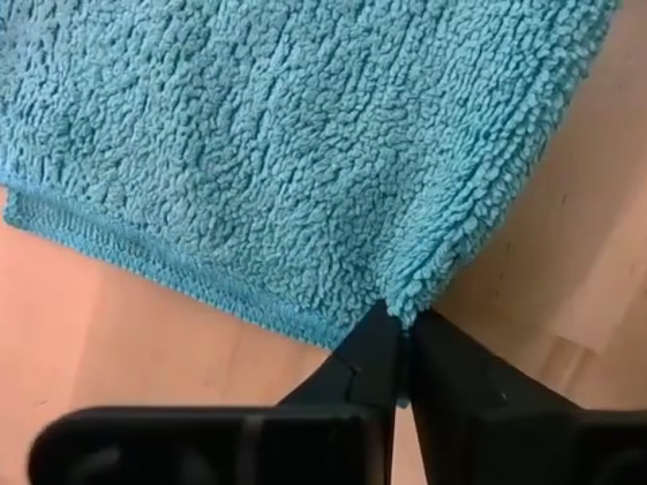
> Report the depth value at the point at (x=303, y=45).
4.1 inches
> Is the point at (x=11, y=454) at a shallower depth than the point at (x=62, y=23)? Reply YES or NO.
NO
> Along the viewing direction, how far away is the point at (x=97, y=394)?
5.6 inches
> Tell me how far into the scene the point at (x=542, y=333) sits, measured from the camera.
3.9 inches
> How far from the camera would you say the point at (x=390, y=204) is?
4.1 inches
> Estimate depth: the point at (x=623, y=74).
3.5 inches
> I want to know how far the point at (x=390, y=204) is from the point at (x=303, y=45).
1.7 inches
